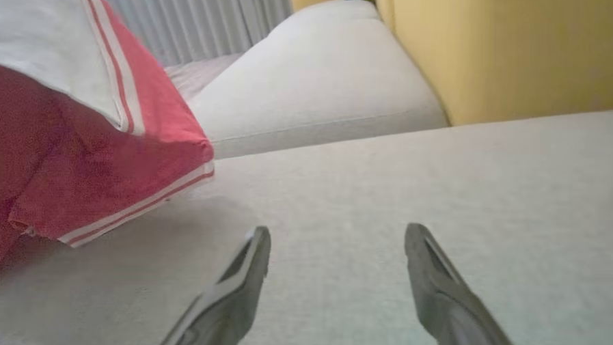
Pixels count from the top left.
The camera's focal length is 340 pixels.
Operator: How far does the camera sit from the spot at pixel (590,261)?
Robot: roughly 168 mm
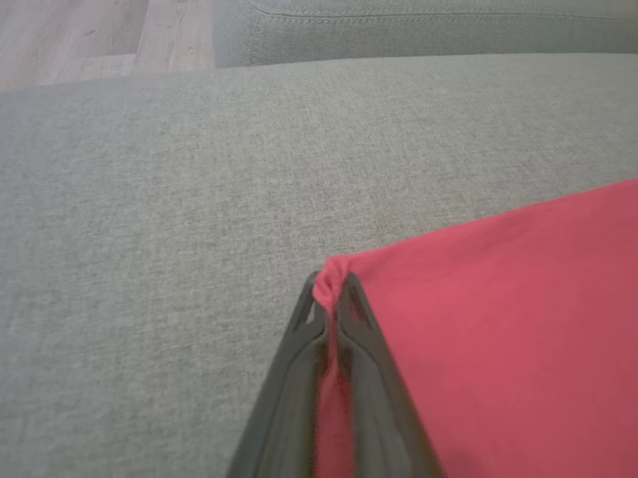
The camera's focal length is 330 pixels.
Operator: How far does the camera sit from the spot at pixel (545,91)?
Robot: roughly 186 mm
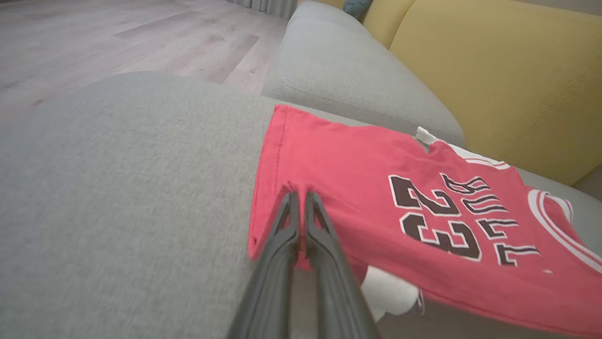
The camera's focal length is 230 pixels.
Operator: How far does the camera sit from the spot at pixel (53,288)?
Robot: roughly 120 mm
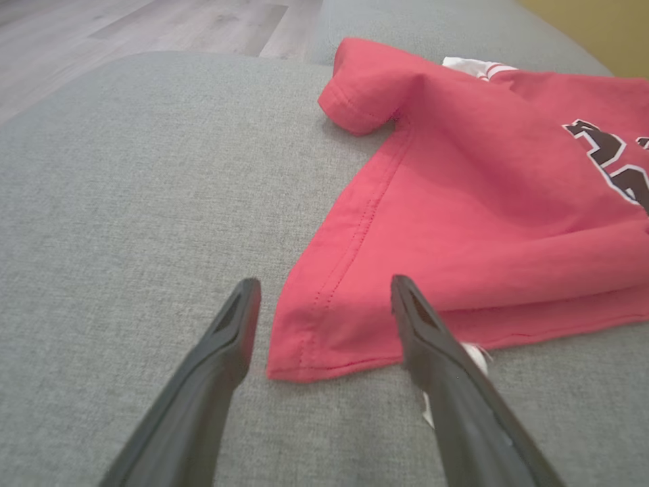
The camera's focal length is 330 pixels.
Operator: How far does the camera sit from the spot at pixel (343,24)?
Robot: roughly 588 mm
